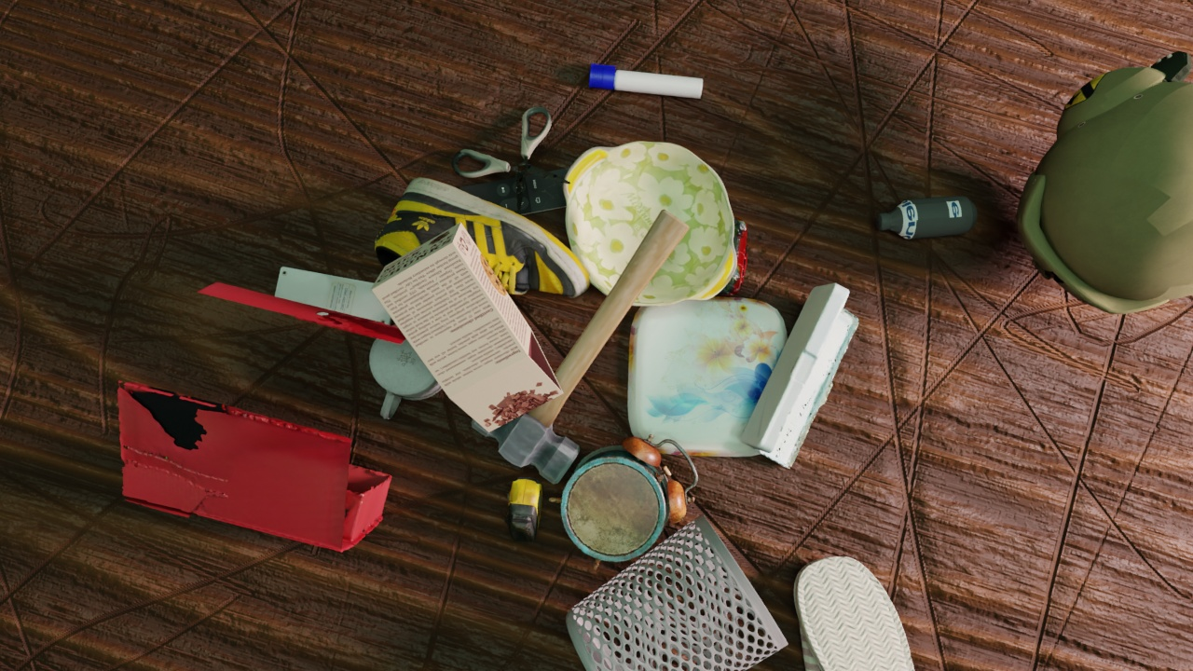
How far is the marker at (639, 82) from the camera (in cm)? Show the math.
Opposite edges: (588, 75), (703, 87)
Actual size across the line of sight ≈ 13.7 cm
Apparent size = √((703 - 588)² + (87 - 75)²) = 116 px
Focal length ≈ 860 px
Depth = focal length · actual size / apparent size = 860 · 13.7 / 116 = 101.6 cm
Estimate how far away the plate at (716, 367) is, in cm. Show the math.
Opposite edges: (629, 340), (786, 340)
Actual size across the line of sight ≈ 18.2 cm
Apparent size = 786 - 629 = 157 px
Depth = focal length · actual size / apparent size = 860 · 18.2 / 157 = 99.7 cm
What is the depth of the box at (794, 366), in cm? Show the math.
Opposite edges: (846, 287), (765, 456)
Actual size across the line of sight ≈ 20.7 cm
Apparent size = √((846 - 765)² + (456 - 287)²) = 187 px
Depth = focal length · actual size / apparent size = 860 · 20.7 / 187 = 95.2 cm
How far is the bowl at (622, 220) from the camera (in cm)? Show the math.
Opposite edges: (565, 223), (736, 223)
Actual size across the line of sight ≈ 19.7 cm
Apparent size = 736 - 565 = 171 px
Depth = focal length · actual size / apparent size = 860 · 19.7 / 171 = 99.1 cm
